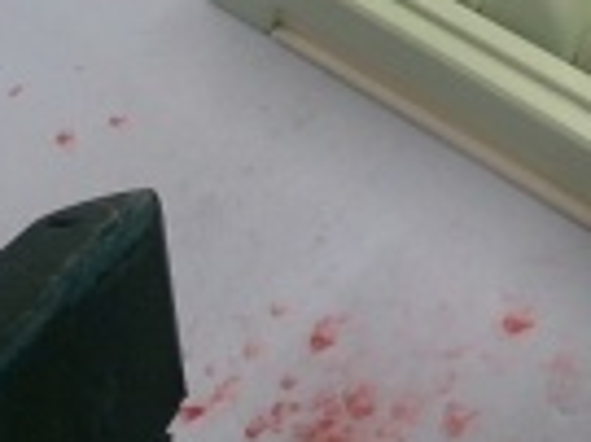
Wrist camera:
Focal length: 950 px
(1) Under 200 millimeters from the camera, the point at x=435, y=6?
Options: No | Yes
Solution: Yes
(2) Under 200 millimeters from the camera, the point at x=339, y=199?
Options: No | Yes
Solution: Yes
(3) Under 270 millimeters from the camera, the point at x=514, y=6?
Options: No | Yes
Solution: Yes
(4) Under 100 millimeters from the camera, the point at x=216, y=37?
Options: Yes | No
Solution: No
